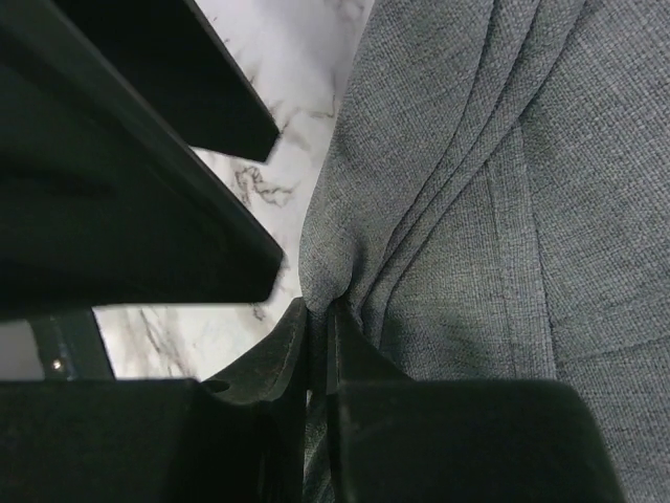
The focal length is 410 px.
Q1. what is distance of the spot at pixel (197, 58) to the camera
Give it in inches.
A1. 3.9 inches

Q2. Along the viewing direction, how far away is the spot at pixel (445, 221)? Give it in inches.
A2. 4.9 inches

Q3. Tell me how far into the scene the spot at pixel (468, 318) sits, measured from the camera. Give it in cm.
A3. 12.3 centimetres

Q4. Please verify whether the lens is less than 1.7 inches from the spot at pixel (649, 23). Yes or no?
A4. no

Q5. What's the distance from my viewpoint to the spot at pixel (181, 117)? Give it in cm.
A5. 11.0 centimetres

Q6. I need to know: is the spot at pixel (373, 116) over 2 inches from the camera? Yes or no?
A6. yes

